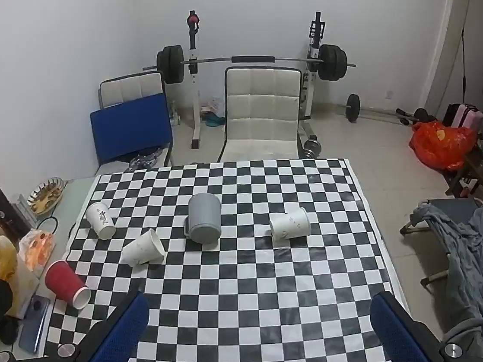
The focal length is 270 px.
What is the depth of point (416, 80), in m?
2.364
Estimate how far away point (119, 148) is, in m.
1.354
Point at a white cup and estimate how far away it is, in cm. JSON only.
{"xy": [99, 214], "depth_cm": 64.5}
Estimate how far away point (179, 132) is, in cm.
233.7
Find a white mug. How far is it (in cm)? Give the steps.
Pixel: (293, 224)
Endpoints: (270, 227), (308, 221)
Size in pixels = sqrt((308 - 270)^2 + (227 - 221)^2) = 38 px
Physical size: about 9.5 cm
Distance from the camera = focal length * physical size / size in pixels = 270 * 9.5 / 38 = 67.5 cm
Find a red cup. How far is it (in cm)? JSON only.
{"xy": [62, 281], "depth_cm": 49.6}
